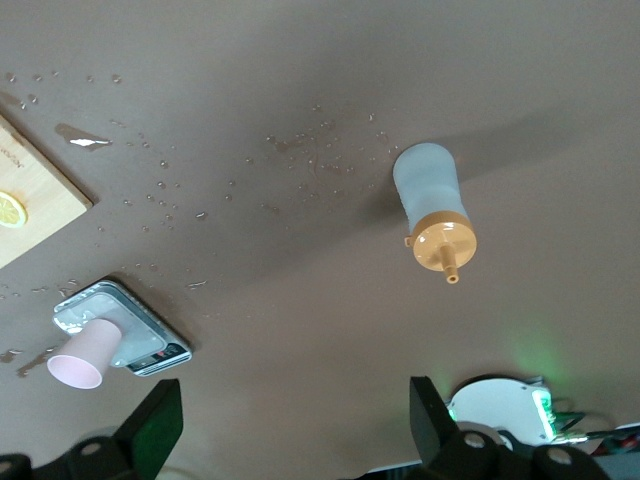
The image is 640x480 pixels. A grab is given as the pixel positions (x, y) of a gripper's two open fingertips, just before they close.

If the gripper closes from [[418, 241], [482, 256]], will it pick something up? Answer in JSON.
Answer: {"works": true}

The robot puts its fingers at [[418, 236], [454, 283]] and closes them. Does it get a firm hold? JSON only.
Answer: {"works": true}

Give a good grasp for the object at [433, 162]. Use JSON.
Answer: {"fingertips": [[397, 251], [480, 262]]}

